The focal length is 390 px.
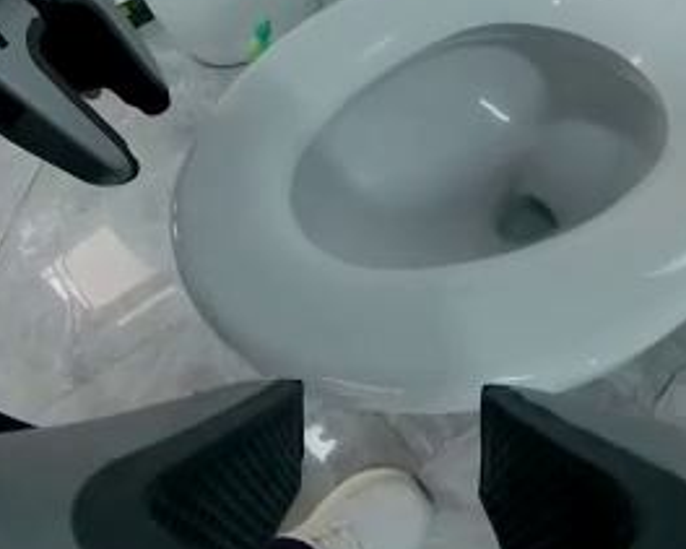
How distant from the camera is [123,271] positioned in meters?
0.744

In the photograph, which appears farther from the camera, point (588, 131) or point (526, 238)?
point (526, 238)

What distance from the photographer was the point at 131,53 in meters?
0.201

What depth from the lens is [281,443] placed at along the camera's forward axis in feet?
0.322

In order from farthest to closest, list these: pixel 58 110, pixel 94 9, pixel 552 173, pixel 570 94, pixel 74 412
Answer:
pixel 74 412
pixel 552 173
pixel 570 94
pixel 94 9
pixel 58 110

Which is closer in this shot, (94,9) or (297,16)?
(94,9)

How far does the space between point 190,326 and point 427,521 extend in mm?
464

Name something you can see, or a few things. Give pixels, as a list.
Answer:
- seat (255,191)

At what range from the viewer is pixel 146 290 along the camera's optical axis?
71.6 cm

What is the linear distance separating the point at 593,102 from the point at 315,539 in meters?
0.561

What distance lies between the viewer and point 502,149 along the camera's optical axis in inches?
17.30

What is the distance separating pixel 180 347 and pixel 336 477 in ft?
1.073

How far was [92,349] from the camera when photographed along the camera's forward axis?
2.250ft

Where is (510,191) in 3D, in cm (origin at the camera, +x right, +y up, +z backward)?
(22.1, 10.6, -48.3)

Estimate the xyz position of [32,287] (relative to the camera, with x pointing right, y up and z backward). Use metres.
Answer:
(-0.682, -0.052, -0.777)

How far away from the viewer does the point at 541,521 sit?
2.74 inches

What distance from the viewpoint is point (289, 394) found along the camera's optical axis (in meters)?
0.101

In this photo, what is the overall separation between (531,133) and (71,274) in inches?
35.11
